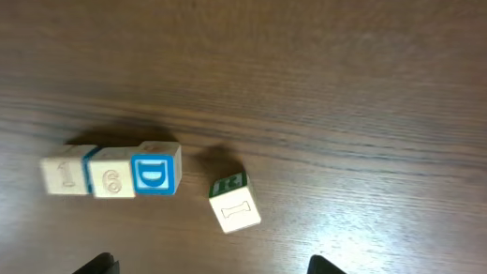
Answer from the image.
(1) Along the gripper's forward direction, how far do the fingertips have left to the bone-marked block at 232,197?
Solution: 4.4 in
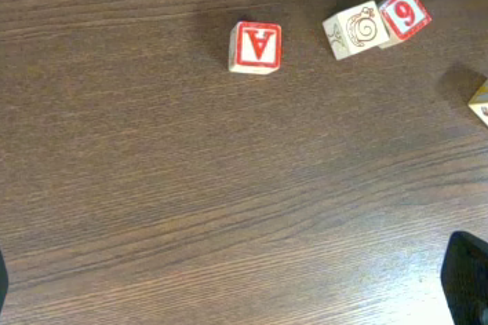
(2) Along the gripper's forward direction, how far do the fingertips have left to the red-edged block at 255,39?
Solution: 8.3 in
